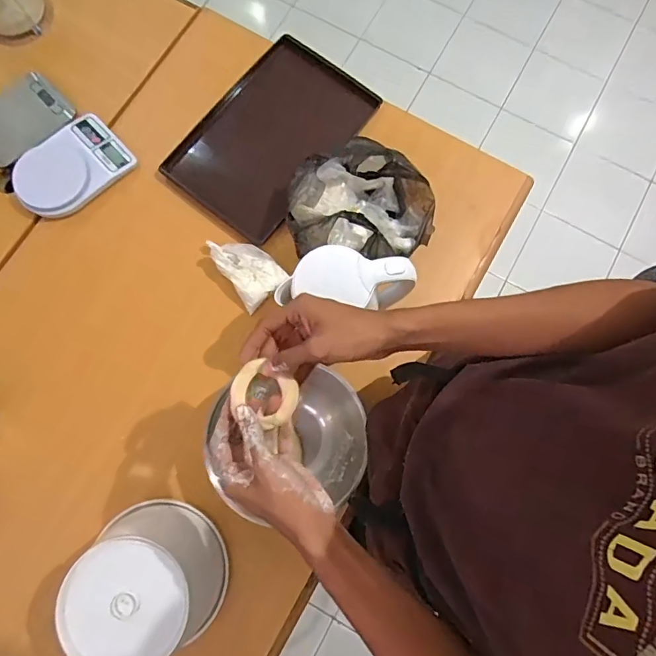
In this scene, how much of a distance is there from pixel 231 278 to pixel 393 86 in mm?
1449

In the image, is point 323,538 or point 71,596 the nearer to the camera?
point 323,538

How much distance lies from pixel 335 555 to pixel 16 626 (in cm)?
64.5

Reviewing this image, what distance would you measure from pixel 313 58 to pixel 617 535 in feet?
3.147

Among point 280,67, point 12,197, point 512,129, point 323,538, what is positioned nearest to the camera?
point 323,538

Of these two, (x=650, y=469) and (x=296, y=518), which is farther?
(x=296, y=518)

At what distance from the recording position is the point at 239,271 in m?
0.786

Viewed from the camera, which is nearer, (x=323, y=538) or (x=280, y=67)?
(x=323, y=538)

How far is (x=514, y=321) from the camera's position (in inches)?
16.72

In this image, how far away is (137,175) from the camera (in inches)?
32.70

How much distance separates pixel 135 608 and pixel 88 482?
0.805 feet

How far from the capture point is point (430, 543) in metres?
0.388

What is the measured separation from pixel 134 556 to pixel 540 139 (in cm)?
179.1

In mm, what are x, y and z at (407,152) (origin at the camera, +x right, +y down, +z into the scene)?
(145, -322, 849)

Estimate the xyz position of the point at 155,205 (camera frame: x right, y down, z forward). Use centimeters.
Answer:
(-30.8, -21.9, 82.5)

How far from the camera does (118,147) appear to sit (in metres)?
0.840

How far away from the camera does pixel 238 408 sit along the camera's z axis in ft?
1.495

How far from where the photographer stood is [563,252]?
160.4 centimetres

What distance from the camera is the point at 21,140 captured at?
833 mm

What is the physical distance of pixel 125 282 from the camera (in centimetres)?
82.8

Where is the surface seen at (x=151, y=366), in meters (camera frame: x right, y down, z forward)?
(-0.308, 0.066, 0.806)

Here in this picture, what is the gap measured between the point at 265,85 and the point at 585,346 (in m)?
0.866

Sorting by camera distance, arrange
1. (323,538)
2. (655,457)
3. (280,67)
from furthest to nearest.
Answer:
(280,67) → (323,538) → (655,457)
